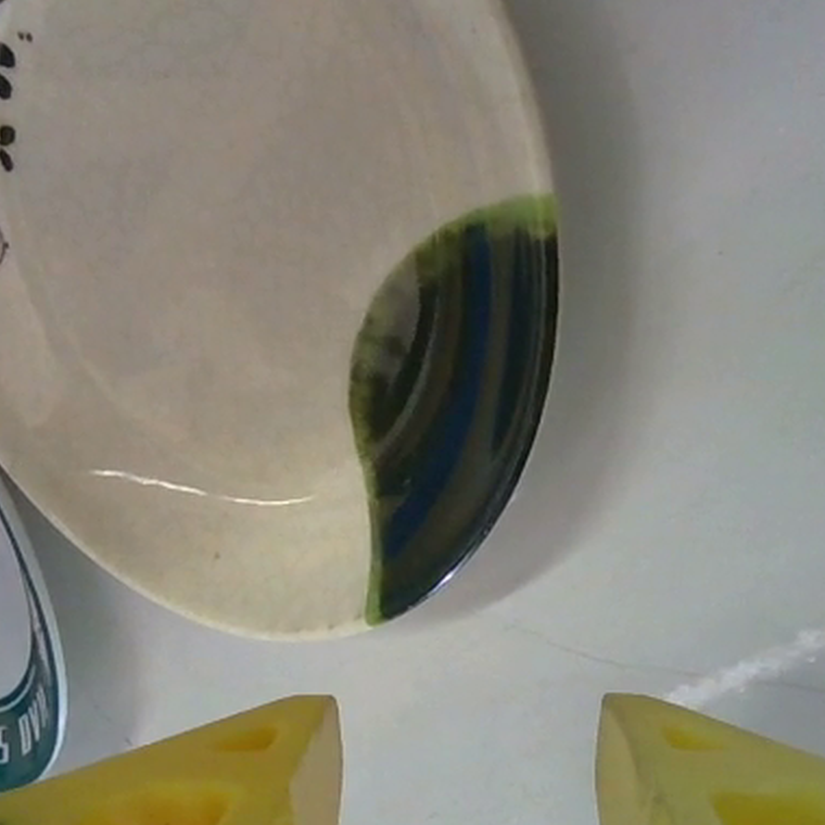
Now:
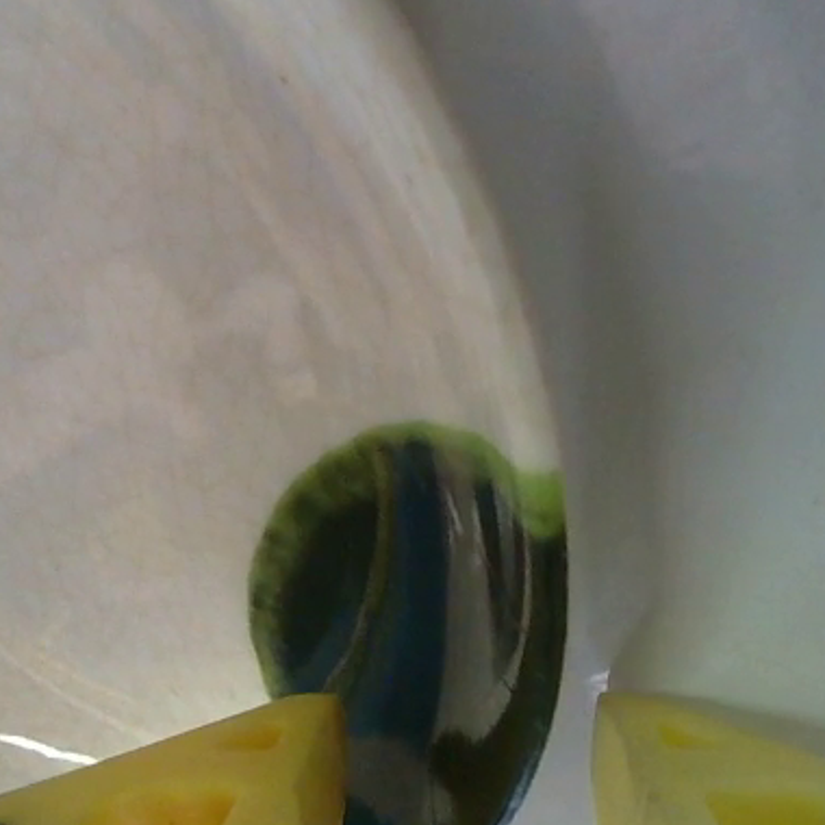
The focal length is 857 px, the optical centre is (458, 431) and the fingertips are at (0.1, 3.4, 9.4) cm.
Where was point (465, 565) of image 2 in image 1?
[498, 324]
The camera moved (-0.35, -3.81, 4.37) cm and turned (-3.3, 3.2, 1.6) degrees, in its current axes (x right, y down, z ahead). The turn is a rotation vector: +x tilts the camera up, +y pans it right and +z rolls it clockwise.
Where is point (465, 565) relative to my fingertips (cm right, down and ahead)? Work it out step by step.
In image 1: (498, 324)
Lens distortion: small
Without the rotation = (498, 324) rotated by (3.3, -3.2, -1.6) degrees = (447, 273)
Parallax in y = 273 - 565 = -292 px
Pixels from centre = 273 - 431 = -158 px
Depth = (focal length * move down - pixels from centre * move ahead) / parallax = (857 * (-3.81) - (-158) * 4.37) / (-292) = (-3265.17 - (-690.46)) / (-292) = -2574.71 / (-292) = 8.8 cm
Right of the camera = (x - centre x) * depth / focal length = (465 - 458) * 8.8 / 857 = 0.1 cm
Down from the camera = (y - centre y) * depth / focal length = (565 - 431) * 8.8 / 857 = 1.4 cm
Offset = (right, down, depth) - fingertips = (0.1, 1.4, 8.8) - (0.1, 3.4, 9.4) = (0.0, -2.0, -0.6) cm
Is that point where the fingertips would close? no
